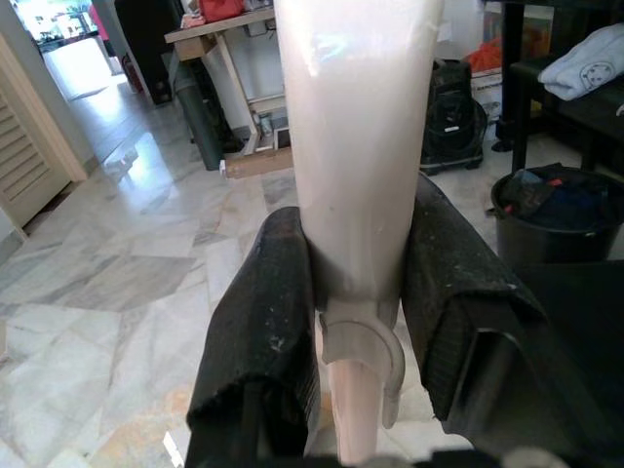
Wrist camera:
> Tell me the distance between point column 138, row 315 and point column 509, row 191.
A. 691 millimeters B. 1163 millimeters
B
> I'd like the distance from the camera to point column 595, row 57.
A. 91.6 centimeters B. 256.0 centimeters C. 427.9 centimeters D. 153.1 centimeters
A
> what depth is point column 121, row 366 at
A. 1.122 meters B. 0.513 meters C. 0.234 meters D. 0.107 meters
A
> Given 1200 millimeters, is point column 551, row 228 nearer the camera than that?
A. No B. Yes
B
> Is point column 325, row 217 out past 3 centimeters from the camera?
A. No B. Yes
B
